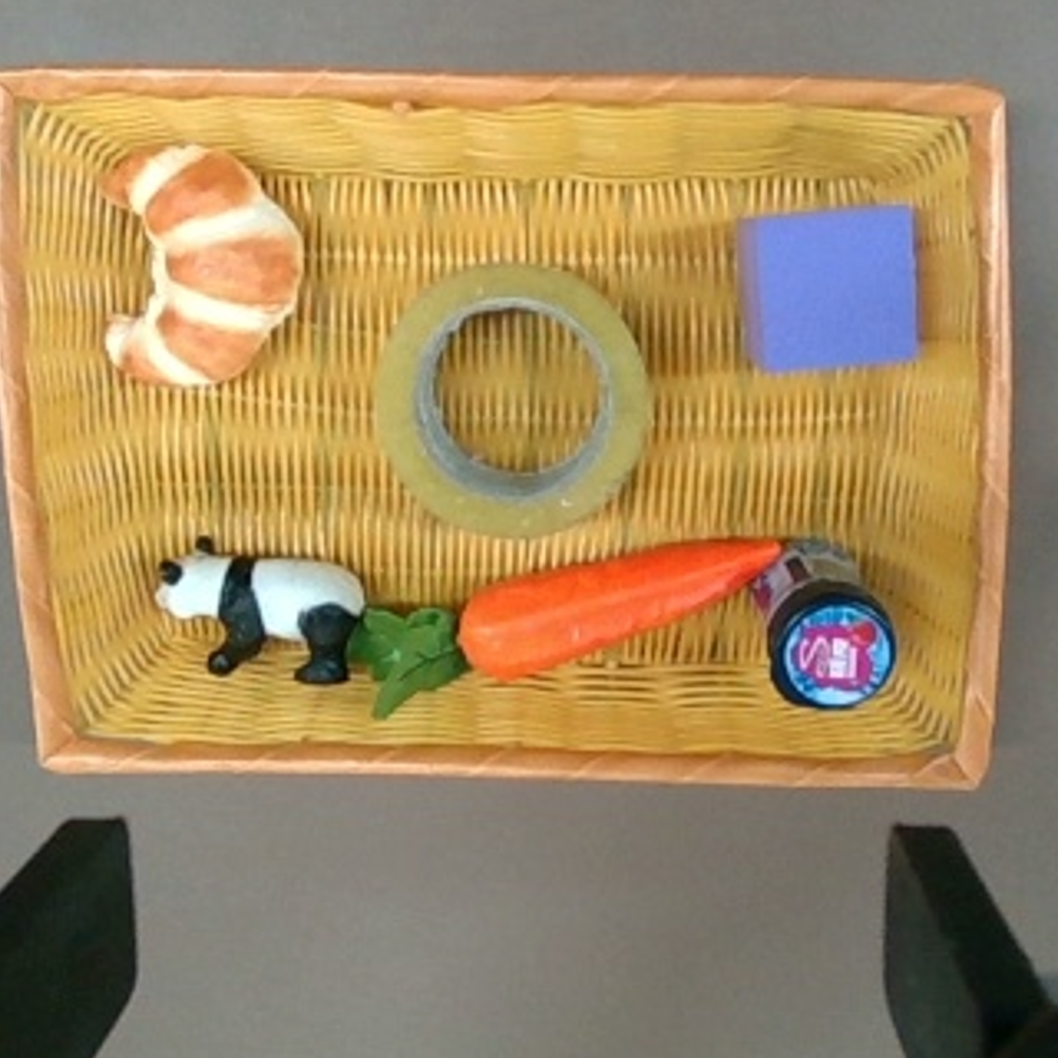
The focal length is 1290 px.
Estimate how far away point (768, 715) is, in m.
0.554
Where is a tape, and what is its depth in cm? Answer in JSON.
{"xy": [471, 494], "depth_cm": 52.3}
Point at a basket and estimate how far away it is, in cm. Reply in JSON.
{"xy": [613, 180], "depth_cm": 55.3}
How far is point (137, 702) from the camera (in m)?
0.549
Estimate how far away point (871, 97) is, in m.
0.489
